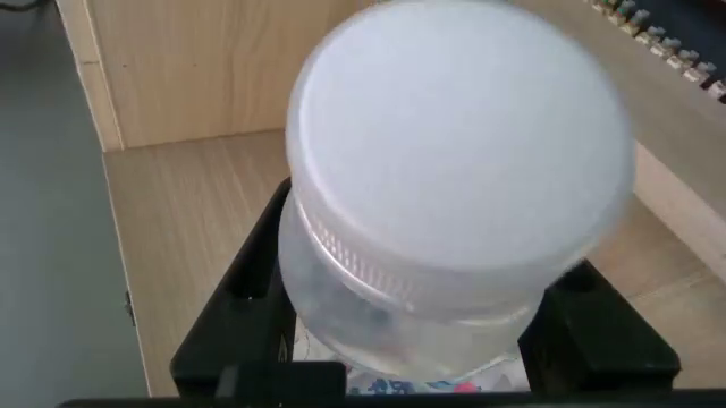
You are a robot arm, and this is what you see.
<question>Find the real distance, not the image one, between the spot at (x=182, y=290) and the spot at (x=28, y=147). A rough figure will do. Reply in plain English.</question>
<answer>It comes to 1010 mm.</answer>
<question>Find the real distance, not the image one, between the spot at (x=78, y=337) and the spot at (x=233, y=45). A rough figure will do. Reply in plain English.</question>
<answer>It comes to 775 mm.</answer>
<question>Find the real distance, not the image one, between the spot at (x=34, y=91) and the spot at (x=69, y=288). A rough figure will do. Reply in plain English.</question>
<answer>It comes to 655 mm.</answer>
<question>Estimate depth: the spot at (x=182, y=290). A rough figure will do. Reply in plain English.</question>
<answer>I'd estimate 332 mm.</answer>
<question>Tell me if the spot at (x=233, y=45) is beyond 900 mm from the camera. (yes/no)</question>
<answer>no</answer>
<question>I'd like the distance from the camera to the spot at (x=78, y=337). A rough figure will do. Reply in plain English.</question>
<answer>796 mm from the camera.</answer>
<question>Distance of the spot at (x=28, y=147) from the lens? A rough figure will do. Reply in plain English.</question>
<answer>About 992 mm.</answer>
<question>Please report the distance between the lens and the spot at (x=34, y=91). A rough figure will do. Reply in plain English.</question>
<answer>Estimated at 1091 mm.</answer>
